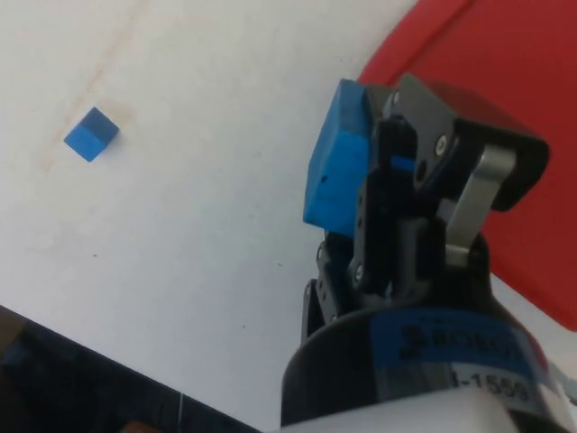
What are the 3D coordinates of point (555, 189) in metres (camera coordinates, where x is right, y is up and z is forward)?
(0.228, 0.031, 0.475)

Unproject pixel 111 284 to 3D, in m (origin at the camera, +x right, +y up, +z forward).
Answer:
(-0.204, -0.066, 0.629)

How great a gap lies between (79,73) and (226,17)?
0.458ft

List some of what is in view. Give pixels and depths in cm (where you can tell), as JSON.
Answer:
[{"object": "small blue block", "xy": [90, 133], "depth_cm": 46.4}, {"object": "large blue block", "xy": [339, 171]}, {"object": "red tray", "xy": [514, 81], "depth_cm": 41.8}]

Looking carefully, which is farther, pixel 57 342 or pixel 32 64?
pixel 57 342

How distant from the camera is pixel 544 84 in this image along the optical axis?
0.416 m

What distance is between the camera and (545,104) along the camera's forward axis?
0.426 m

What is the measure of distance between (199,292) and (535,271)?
0.352m

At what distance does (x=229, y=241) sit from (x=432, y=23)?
0.957 feet

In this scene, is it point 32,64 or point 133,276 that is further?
point 133,276

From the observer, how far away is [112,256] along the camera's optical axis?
1.968 ft

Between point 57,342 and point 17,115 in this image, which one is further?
point 57,342

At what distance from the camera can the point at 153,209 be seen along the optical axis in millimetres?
549

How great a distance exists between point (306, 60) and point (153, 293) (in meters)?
0.333

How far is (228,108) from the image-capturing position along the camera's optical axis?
46.7cm

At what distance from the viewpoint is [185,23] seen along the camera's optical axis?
425 millimetres

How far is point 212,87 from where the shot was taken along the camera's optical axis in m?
0.456

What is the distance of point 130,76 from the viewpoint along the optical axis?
0.459 meters
